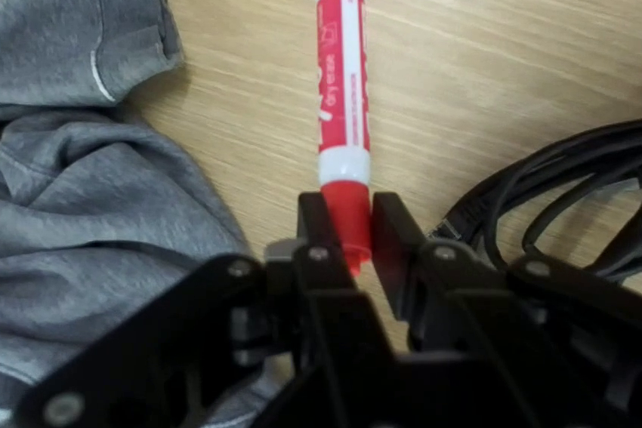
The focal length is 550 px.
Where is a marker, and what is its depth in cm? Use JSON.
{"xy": [341, 56], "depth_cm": 18.0}
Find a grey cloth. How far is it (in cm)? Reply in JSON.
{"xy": [66, 214], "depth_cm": 27.7}
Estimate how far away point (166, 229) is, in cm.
28.0
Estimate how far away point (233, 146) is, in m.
0.33
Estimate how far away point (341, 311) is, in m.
0.10
